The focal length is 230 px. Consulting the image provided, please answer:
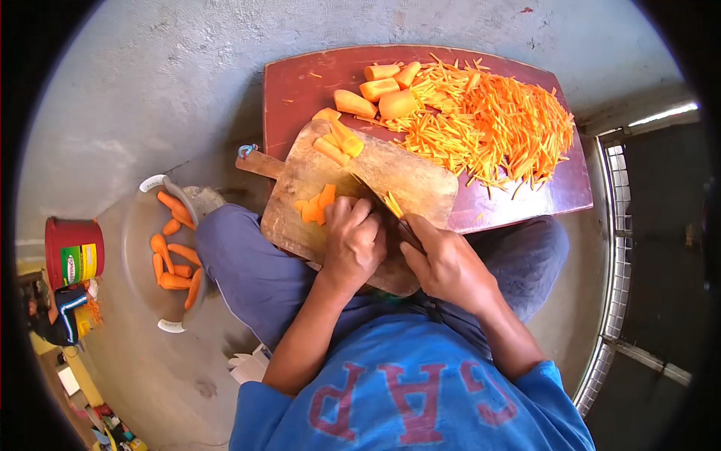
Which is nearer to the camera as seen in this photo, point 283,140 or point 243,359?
point 283,140

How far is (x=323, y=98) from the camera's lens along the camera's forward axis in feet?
1.254

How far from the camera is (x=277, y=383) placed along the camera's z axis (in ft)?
0.951

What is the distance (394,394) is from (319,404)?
0.089m

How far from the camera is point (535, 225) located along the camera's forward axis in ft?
1.306

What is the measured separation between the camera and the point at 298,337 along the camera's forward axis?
313 mm

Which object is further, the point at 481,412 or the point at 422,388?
the point at 422,388

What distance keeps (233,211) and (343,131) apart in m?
0.228

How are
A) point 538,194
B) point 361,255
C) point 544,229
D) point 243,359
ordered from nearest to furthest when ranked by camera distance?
point 361,255 < point 544,229 < point 538,194 < point 243,359

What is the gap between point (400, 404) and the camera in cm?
20.4

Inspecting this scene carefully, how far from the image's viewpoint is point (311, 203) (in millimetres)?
365

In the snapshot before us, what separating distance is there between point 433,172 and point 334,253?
0.712 ft

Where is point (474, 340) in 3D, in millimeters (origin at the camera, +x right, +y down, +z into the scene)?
(200, 197, 371)

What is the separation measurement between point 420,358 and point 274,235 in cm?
29.6

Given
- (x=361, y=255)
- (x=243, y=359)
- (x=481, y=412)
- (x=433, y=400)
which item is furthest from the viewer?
(x=243, y=359)

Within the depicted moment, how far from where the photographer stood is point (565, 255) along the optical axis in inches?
14.30

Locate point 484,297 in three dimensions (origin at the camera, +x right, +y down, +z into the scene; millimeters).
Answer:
(143, 75, 253)

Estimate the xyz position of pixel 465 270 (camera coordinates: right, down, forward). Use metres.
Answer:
(0.111, 0.040, 0.249)

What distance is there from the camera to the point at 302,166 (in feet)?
1.199

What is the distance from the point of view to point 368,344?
0.317 meters

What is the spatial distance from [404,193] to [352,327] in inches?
9.82

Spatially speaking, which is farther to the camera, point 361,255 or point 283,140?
point 283,140

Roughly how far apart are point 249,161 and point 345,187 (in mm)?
187
